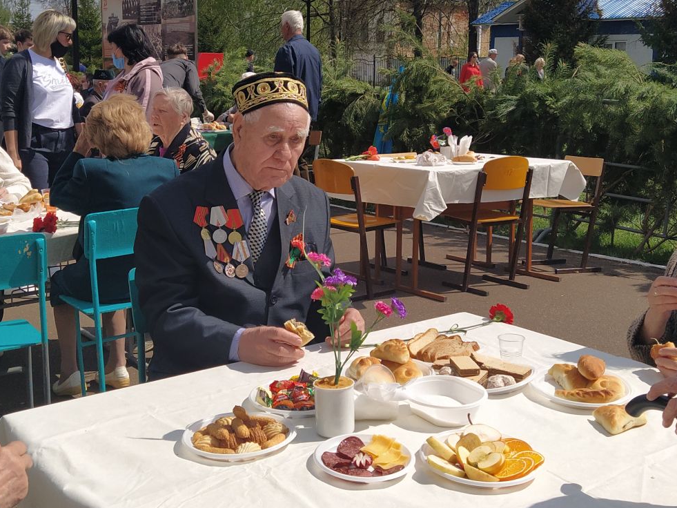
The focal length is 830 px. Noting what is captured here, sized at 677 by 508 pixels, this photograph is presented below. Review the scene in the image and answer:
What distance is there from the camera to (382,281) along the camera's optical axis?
7869 millimetres

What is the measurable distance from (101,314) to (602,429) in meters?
3.65

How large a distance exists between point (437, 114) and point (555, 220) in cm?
291

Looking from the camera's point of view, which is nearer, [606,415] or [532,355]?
[606,415]

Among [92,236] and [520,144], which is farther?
[520,144]

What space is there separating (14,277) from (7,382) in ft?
4.43

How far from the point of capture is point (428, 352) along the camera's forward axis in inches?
96.1

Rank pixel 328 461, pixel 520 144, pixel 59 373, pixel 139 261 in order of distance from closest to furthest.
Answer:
pixel 328 461
pixel 139 261
pixel 59 373
pixel 520 144

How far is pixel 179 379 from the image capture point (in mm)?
2321

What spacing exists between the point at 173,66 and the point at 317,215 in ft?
19.5

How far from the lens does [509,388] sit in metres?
2.21

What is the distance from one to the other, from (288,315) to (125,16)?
60.0 feet

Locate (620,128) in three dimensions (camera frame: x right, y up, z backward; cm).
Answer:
(291, 130, -855)

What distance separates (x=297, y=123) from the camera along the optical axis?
2.76 meters

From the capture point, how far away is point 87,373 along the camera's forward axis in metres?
5.19

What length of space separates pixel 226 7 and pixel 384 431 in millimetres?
29296

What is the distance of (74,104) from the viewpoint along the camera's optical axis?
8363 millimetres

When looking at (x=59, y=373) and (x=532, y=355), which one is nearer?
(x=532, y=355)

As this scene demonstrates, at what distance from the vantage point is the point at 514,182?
7.55 metres

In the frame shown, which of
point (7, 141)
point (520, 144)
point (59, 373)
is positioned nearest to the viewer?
point (59, 373)

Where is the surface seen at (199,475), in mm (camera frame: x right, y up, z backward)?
(-287, -453, -1749)

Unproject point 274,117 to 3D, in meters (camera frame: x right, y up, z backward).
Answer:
(-0.21, 0.45, -2.72)

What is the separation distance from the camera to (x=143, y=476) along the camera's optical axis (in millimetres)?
1743
